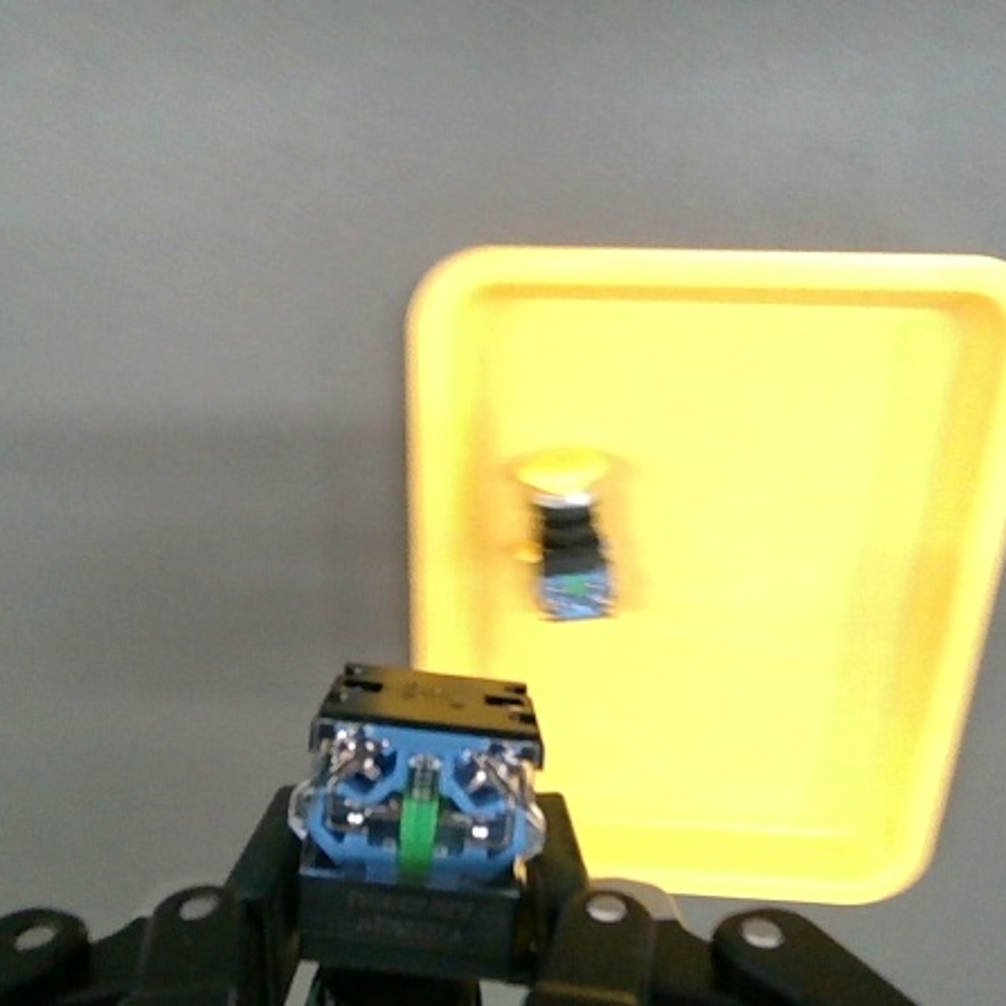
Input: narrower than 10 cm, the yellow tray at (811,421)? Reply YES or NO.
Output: NO
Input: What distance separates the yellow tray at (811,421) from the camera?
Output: The camera is 40.3 cm from the yellow tray at (811,421).
